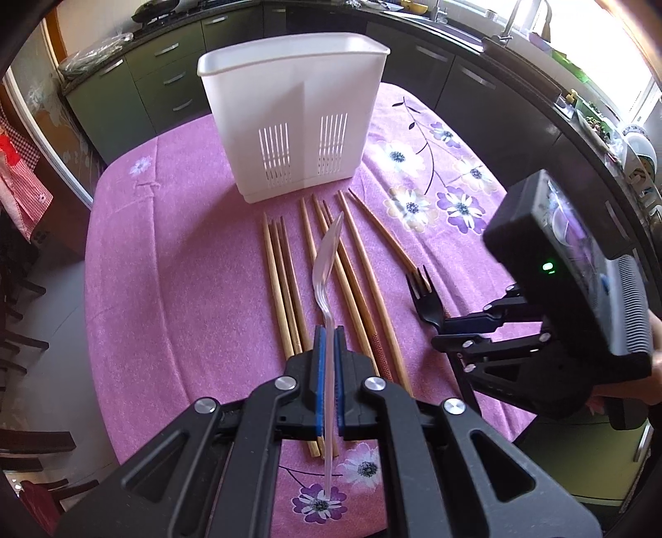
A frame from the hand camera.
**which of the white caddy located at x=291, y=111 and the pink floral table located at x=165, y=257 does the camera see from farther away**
The pink floral table

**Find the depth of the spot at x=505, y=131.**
~56.6 cm

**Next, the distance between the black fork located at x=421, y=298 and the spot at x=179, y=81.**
~176.1 cm

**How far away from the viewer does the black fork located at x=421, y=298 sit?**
~22.9 cm

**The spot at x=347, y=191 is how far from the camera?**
~27.7 cm

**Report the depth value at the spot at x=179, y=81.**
~103.5 cm

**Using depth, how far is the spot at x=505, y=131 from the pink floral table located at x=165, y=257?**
~91.3 cm

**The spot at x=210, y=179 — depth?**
~27.5 cm

